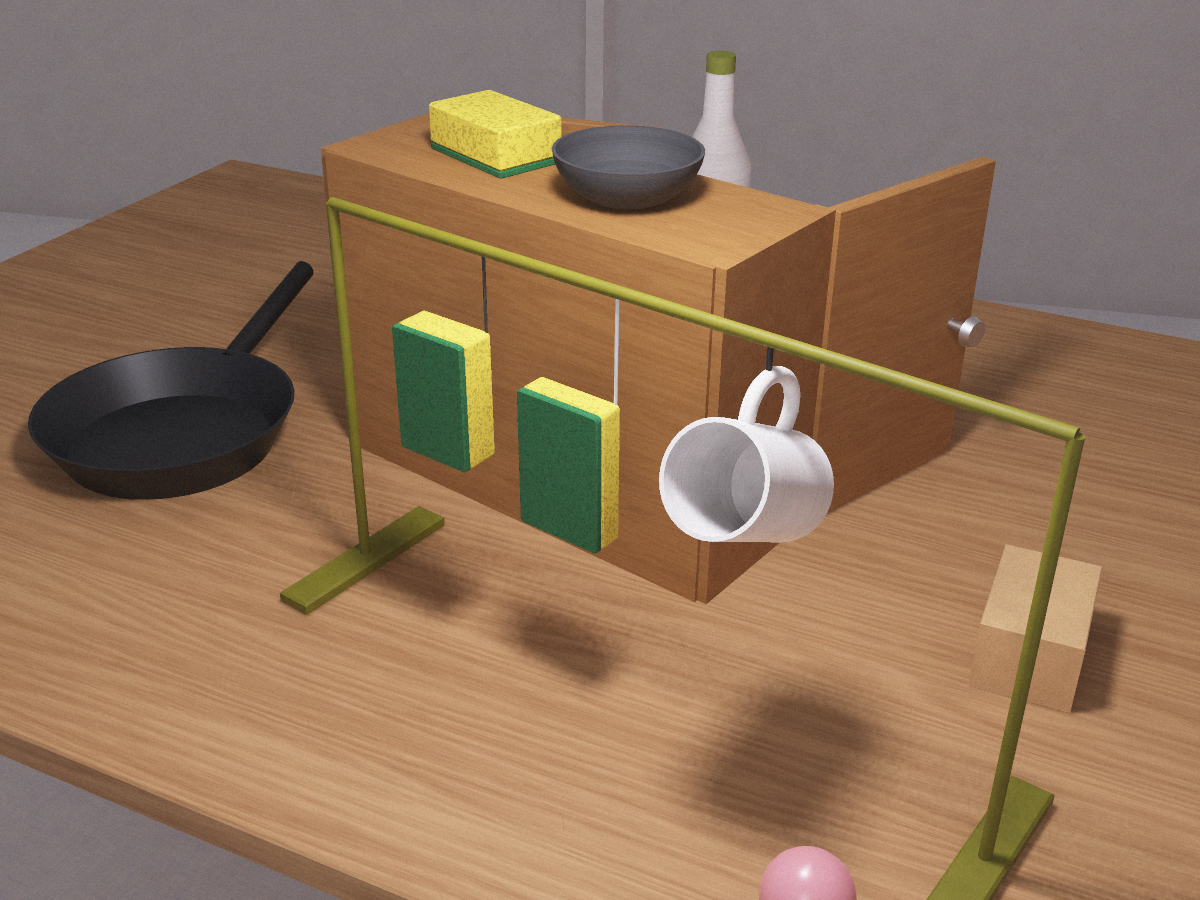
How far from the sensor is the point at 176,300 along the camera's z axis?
5.179 ft

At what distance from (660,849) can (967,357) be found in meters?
0.789

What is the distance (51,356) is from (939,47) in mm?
2323

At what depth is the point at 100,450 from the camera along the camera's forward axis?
1.277m

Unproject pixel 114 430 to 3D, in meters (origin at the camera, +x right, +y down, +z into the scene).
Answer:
(-0.468, -0.019, 1.310)

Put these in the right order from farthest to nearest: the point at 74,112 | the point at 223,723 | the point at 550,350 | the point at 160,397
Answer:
the point at 74,112 > the point at 160,397 > the point at 550,350 > the point at 223,723

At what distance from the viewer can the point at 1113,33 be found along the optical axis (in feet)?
9.990

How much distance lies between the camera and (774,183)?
337.6 centimetres

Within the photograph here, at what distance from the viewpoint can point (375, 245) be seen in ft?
3.806

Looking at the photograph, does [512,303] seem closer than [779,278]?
No

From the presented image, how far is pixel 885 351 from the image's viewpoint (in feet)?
3.795

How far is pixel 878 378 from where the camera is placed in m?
0.746

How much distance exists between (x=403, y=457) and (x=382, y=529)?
0.393 feet

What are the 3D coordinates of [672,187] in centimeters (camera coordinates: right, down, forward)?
(5.4, -19.6, 101.2)

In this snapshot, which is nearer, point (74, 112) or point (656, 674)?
point (656, 674)

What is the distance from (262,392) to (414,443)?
0.424 meters

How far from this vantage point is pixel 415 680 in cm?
100.4
